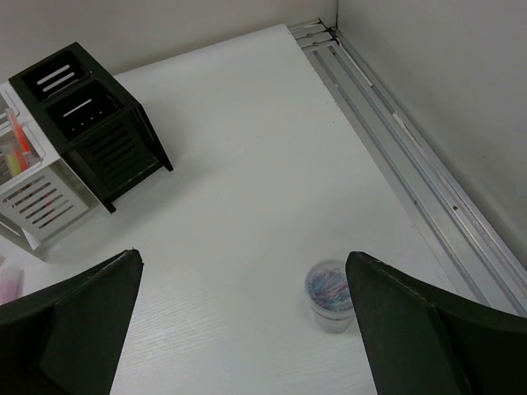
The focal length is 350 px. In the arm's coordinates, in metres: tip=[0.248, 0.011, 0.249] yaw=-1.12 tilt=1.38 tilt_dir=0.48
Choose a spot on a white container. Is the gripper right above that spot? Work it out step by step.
White container: at (327, 291)
Spot straight below the gripper: (276, 348)
Gap right in the picture ≈ 0.057 m
Gap up in the picture ≈ 0.047 m
Picture right, in the arm's axes = (cos(yaw), sin(yaw)) = (cos(-1.12), sin(-1.12)) = (0.436, -0.900)
Picture up, in the arm's axes = (-sin(yaw), cos(yaw)) = (0.900, 0.436)
Move = gap right · picture right + gap up · picture up = 0.057 · (0.436, -0.900) + 0.047 · (0.900, 0.436) = (0.067, -0.031) m
New position = tip + move = (0.248, 0.011) + (0.067, -0.031) = (0.315, -0.020) m
Length of the move = √(0.067² + (-0.031)²) = 0.074 m
Lined up (within 0.02 m)? 0.074 ≥ 0.02, so no
